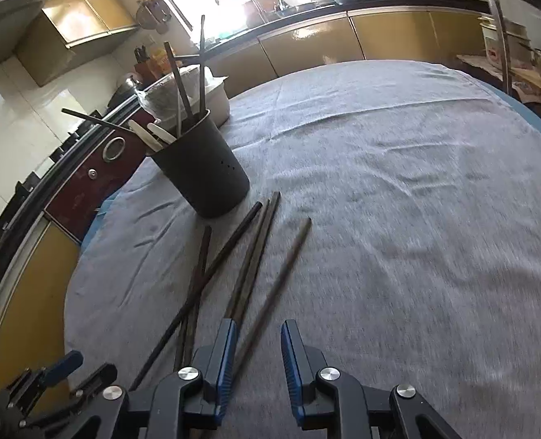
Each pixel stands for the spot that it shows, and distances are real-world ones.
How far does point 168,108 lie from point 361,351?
0.519 m

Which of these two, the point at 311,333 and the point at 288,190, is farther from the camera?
the point at 288,190

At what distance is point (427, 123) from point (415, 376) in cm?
28.5

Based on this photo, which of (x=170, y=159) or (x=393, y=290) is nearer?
(x=393, y=290)

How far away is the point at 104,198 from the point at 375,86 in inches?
26.37

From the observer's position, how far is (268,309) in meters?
0.178

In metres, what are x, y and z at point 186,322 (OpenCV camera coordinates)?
(-0.073, 0.088, 0.197)

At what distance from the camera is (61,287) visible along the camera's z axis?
386mm

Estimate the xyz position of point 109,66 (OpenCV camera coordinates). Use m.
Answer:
(-1.102, -1.170, 1.299)

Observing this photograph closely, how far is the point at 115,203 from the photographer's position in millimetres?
484

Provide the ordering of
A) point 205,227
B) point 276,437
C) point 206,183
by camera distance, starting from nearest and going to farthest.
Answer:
point 276,437
point 206,183
point 205,227

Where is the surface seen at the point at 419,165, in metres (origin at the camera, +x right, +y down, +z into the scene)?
(0.147, -0.058, 0.215)

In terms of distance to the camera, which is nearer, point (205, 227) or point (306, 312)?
point (306, 312)

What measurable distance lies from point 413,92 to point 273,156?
261mm

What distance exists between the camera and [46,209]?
0.392m

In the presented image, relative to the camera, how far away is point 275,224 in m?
0.237

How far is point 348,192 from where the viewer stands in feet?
0.748

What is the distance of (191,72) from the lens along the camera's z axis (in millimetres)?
441

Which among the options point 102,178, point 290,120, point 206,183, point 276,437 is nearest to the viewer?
point 276,437

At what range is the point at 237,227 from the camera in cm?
24.6

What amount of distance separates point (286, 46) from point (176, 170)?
1.052m

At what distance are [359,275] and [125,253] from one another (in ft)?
1.058

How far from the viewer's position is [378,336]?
0.133 metres
